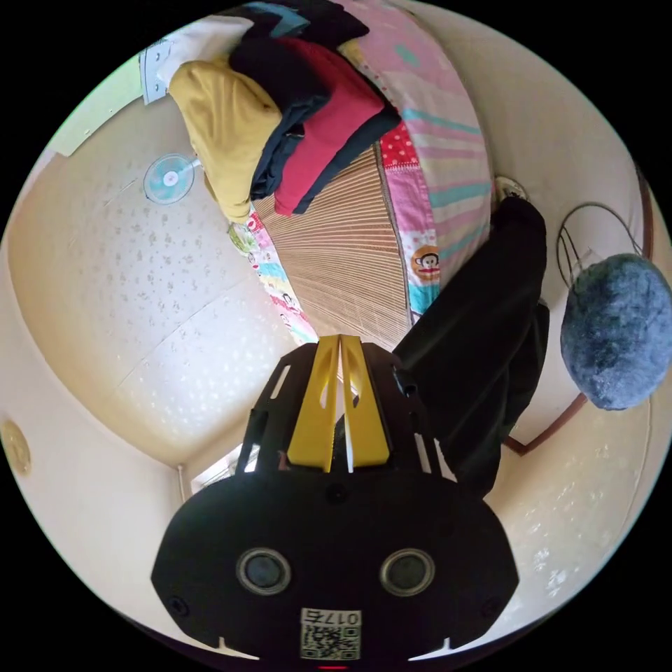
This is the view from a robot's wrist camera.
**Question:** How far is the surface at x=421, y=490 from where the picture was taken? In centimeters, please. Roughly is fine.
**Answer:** 4 cm

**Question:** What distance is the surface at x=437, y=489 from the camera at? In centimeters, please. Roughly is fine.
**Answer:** 4 cm

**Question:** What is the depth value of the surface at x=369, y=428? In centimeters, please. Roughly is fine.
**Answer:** 7 cm

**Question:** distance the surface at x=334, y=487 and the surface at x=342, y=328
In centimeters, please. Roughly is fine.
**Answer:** 61 cm

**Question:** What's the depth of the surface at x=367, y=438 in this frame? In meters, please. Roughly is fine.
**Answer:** 0.07 m

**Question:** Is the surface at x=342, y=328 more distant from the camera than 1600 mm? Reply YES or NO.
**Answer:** NO

